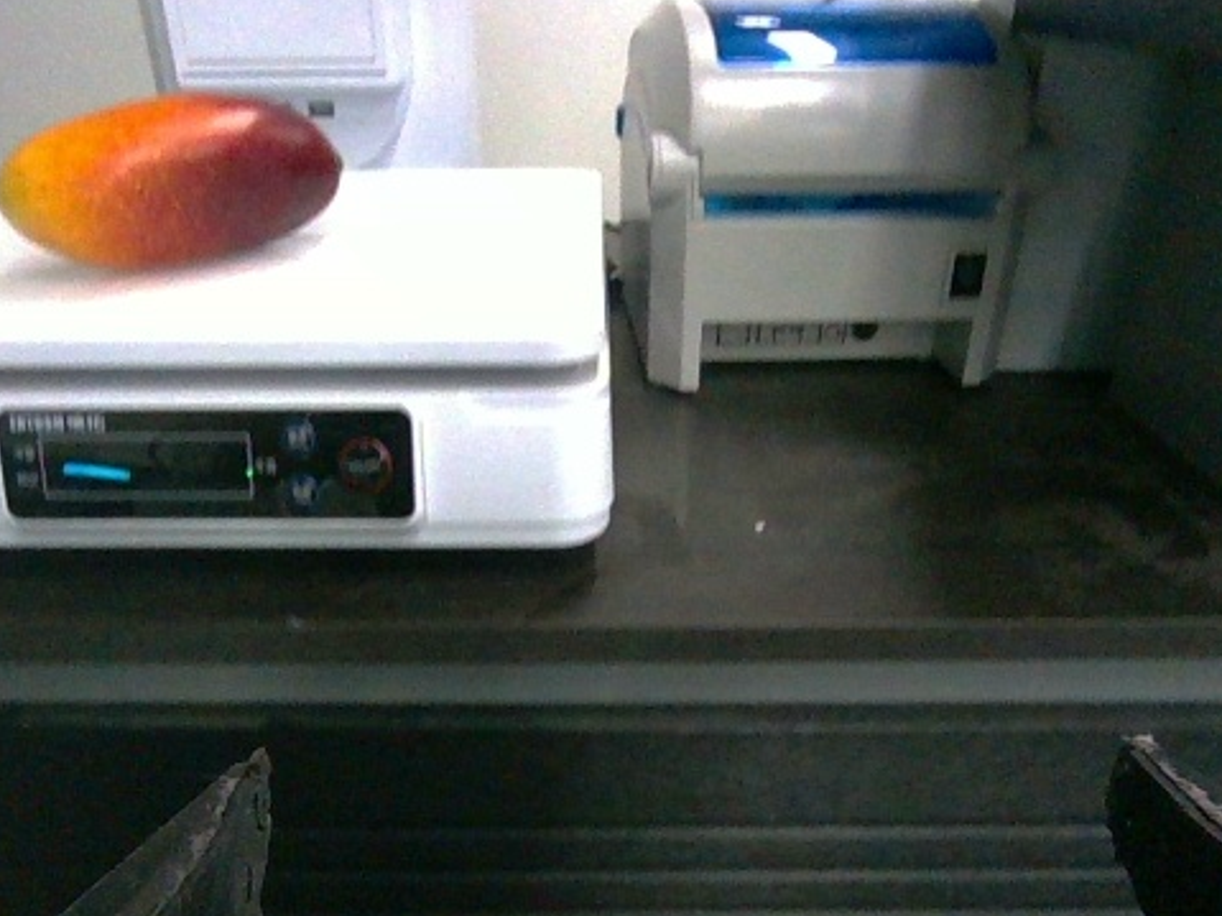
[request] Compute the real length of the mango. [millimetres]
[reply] 117
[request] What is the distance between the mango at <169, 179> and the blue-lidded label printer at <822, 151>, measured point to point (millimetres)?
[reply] 269
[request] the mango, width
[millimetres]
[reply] 60
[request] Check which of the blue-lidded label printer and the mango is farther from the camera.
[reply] blue-lidded label printer
